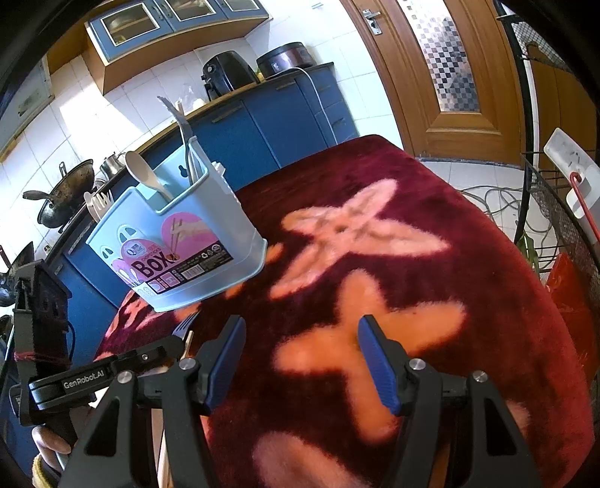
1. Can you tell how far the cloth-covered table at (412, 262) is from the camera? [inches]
~5.5 inches
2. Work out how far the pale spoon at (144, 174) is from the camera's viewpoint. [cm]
~18.7 centimetres
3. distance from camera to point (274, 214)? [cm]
~29.4 centimetres
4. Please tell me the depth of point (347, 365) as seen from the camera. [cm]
~11.2 centimetres
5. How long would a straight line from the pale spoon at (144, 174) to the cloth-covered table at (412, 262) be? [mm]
~258 millimetres
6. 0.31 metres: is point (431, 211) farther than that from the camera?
no
